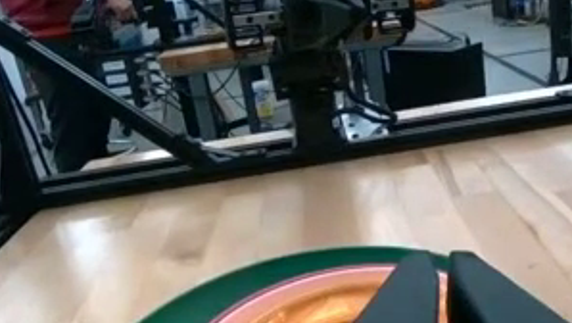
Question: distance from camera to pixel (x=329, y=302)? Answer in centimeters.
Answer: 39.0 centimeters

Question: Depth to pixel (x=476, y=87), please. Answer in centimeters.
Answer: 274.6 centimeters

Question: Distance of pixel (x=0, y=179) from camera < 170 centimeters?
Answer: yes

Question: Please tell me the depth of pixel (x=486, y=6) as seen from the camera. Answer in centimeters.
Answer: 529.3 centimeters

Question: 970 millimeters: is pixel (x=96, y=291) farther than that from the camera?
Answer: no

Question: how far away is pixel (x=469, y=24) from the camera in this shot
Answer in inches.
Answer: 194.7 inches

